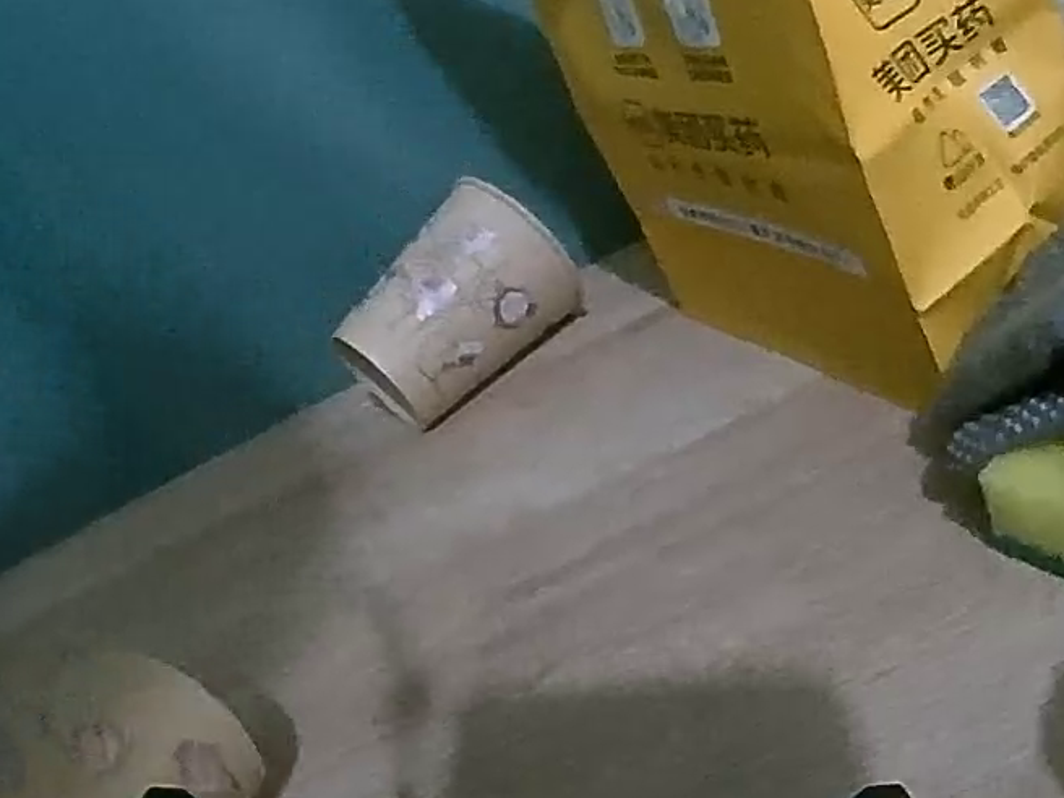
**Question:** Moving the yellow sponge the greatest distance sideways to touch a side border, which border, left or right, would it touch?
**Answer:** left

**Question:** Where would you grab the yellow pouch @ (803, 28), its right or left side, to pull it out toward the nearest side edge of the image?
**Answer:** right

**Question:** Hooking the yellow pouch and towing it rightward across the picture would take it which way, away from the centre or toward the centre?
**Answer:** away from the centre

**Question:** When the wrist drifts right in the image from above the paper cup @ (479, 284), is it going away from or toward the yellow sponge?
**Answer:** toward

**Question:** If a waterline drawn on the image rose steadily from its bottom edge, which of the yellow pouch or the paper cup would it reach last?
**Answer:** the yellow pouch

